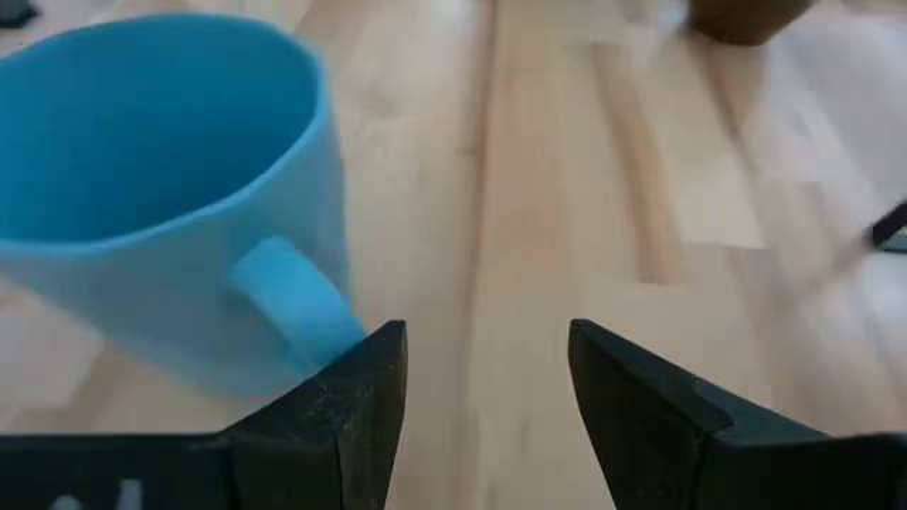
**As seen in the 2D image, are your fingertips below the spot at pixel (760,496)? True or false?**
False.

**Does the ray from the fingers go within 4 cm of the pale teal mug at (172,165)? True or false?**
false

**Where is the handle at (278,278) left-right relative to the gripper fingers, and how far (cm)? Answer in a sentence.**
The lateral offset of the handle at (278,278) from the gripper fingertips is 4.4 cm to the left.

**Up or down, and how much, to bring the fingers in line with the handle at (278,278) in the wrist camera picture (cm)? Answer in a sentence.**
Seen from the wrist camera, the handle at (278,278) sits off the gripper axis vertically, at 2.1 cm up.

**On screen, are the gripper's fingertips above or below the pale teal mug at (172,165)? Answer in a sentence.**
In the photo, the gripper's fingertips are below the pale teal mug at (172,165).

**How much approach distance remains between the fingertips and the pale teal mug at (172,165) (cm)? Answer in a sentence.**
The axial distance from the jaws to the pale teal mug at (172,165) is 5.1 cm.

